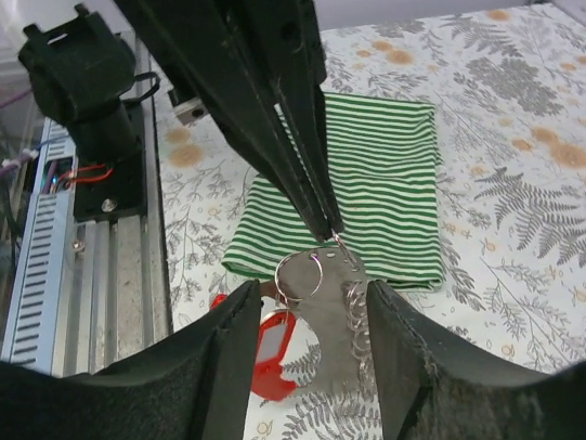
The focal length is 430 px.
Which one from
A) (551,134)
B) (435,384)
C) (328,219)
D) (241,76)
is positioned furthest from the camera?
(551,134)

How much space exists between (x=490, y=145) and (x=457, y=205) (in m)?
0.115

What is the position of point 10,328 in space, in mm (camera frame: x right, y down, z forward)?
(-236, 91, 362)

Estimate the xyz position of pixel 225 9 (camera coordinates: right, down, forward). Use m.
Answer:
(-0.022, -0.071, 0.145)

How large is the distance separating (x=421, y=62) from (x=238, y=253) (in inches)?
16.83

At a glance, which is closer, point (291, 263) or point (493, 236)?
point (291, 263)

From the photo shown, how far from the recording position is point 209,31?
14.4cm

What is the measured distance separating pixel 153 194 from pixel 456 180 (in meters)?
0.330

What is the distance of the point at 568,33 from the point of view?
0.678 m

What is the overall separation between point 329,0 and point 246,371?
2.427 feet

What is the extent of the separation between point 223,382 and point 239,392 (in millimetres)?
20

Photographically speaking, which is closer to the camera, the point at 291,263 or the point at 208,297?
the point at 291,263

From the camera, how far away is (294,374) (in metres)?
0.328

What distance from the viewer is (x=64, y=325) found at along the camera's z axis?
36.2 cm

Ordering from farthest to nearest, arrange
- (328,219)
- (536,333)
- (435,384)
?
(536,333) → (328,219) → (435,384)

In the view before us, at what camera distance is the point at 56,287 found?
15.25 inches

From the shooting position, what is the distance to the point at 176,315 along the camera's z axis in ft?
1.198

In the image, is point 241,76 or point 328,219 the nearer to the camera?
point 241,76

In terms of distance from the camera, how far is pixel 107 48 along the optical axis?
39.3 cm

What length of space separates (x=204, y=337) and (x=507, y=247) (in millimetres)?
382

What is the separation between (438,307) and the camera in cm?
36.1

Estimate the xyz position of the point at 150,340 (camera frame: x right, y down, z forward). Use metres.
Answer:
(-0.117, 0.100, 0.351)

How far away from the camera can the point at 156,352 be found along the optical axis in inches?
3.36
